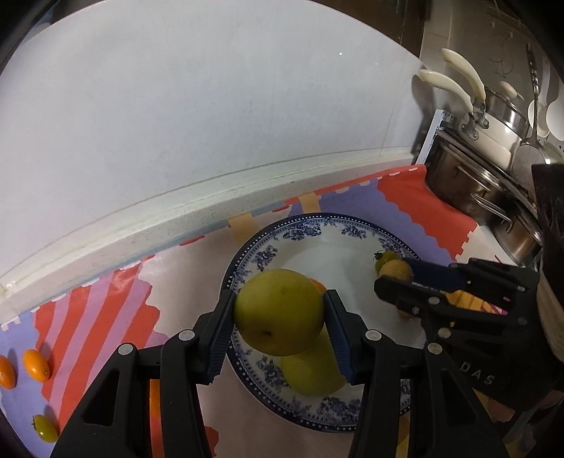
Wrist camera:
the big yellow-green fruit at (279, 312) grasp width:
4.3 centimetres
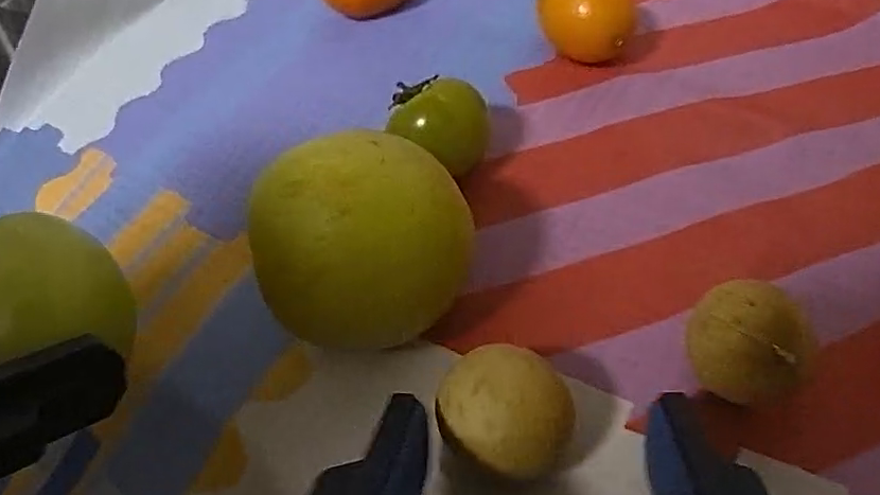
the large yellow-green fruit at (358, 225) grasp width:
4.6 centimetres
